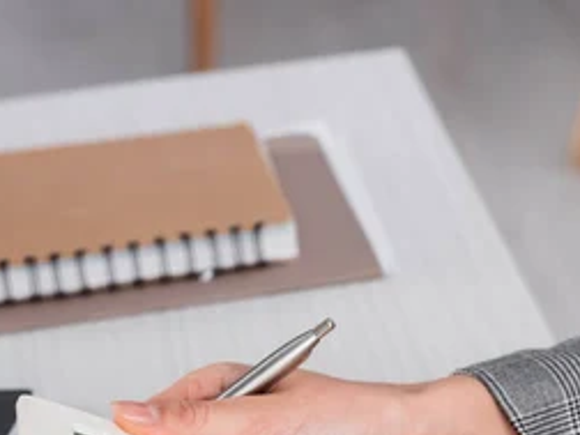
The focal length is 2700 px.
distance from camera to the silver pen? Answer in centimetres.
100.7 centimetres from the camera.

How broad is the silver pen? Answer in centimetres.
It's about 0.9 centimetres across.

